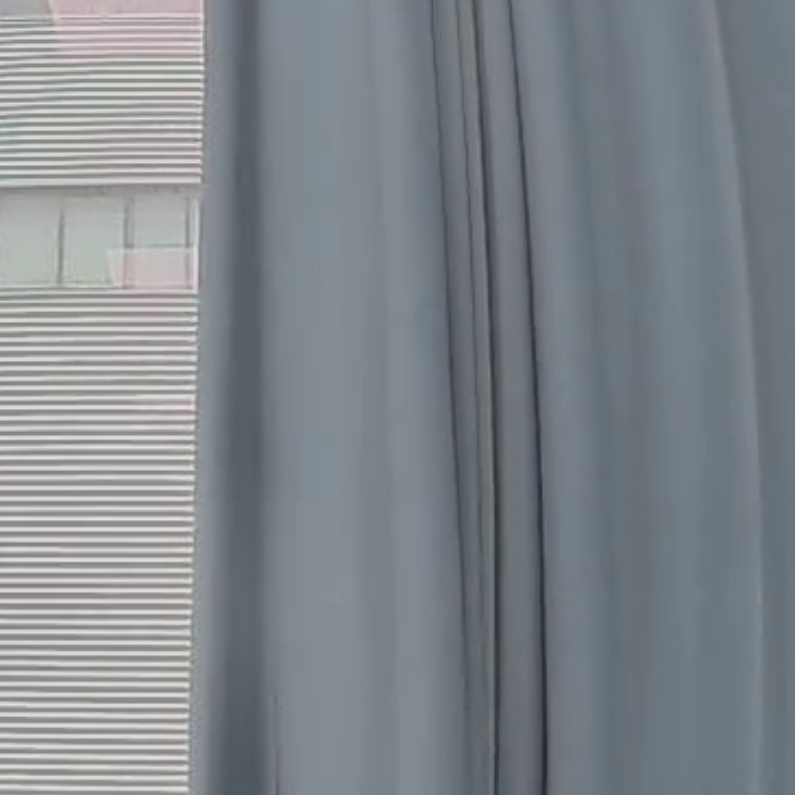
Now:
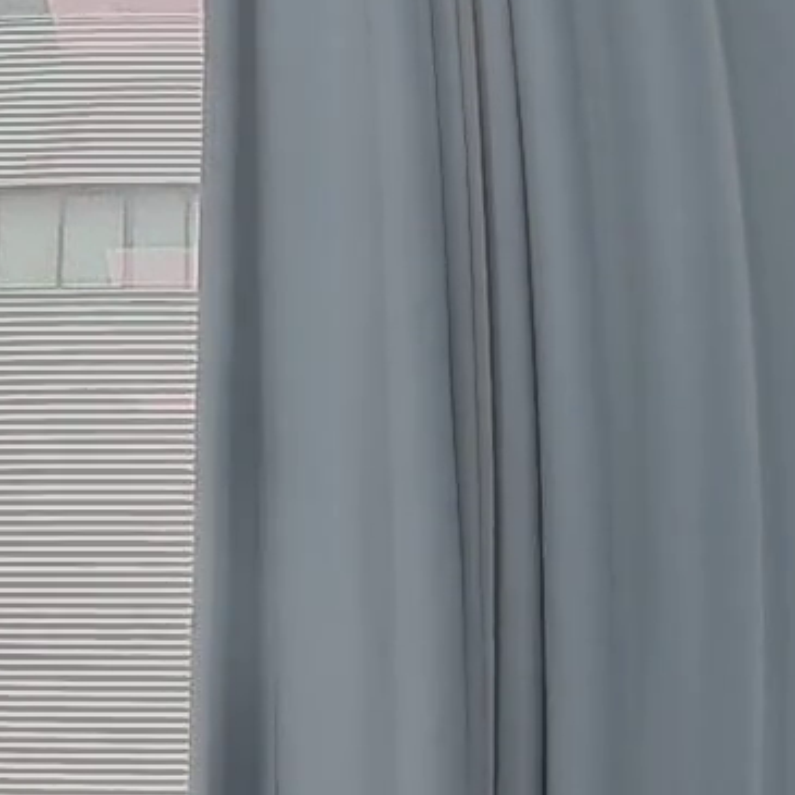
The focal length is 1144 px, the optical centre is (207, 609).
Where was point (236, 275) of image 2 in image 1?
[236, 276]
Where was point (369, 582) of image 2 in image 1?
[369, 584]
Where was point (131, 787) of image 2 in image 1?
[131, 788]
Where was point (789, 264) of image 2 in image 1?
[790, 266]
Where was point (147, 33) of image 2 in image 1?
[148, 35]
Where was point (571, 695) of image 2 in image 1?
[571, 697]
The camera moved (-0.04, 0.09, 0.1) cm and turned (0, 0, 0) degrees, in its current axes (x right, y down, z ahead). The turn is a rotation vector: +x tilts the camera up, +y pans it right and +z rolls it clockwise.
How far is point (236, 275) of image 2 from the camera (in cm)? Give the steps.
Same point in image 1: (236, 276)
Lens distortion: small
With the camera's turn undone = (236, 276) rotated by (0, 0, 0) degrees = (236, 276)
Disparity in y = 276 − 275 = 1 px, too small to triangulate
Depth by eye ≈ 104.0 cm
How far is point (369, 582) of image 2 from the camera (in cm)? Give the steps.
Same point in image 1: (369, 584)
Lens distortion: small
With the camera's turn undone = (369, 584) rotated by (0, 0, 0) degrees = (369, 584)
Disparity in y = 584 − 582 = 2 px, too small to triangulate
Depth by eye ≈ 95.3 cm
